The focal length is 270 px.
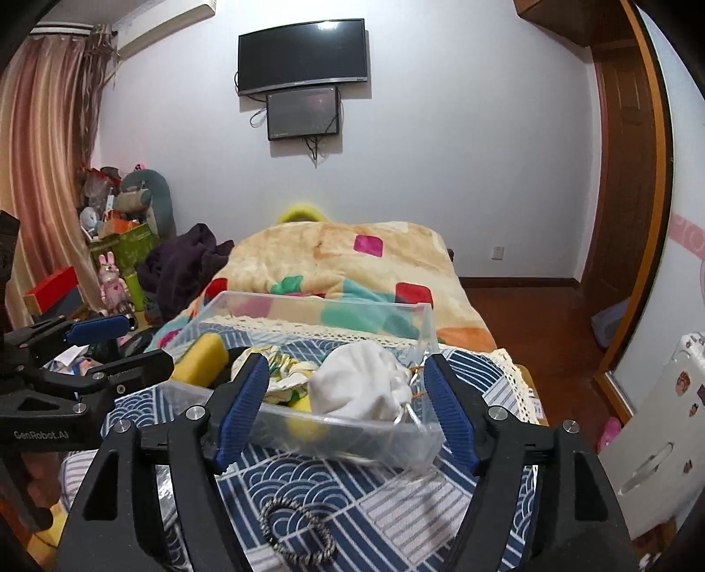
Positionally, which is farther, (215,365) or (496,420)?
(215,365)

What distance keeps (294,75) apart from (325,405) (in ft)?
5.11

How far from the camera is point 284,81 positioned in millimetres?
1108

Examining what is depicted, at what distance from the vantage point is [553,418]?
770mm

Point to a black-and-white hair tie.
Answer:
(299, 532)

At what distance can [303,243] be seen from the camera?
0.80 meters

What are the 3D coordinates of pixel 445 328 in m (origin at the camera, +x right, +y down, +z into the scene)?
(0.193, 0.069, 0.497)

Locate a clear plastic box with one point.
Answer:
[352, 445]

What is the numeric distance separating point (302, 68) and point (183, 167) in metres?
0.96

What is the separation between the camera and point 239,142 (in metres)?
1.34

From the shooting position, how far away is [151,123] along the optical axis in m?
1.22

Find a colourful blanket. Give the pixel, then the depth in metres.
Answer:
(344, 260), 0.697 metres

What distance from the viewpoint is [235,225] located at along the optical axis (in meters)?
1.59

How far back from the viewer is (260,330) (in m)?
0.37

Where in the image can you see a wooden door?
(625,175)

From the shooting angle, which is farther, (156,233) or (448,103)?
(156,233)

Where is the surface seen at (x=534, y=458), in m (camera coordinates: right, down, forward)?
(0.059, 0.052, 0.058)

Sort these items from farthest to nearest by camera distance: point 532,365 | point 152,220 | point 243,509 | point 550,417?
point 152,220
point 532,365
point 550,417
point 243,509

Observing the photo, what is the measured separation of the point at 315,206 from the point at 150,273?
100.3 cm

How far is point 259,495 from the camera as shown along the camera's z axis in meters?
0.17

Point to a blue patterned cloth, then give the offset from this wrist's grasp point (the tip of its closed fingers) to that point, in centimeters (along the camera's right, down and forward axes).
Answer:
(388, 505), offset (3.3, 12.9, 3.3)

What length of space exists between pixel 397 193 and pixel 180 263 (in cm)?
120.5

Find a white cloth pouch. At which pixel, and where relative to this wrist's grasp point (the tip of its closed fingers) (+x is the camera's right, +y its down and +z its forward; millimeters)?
[359, 387], offset (9, 32, 57)
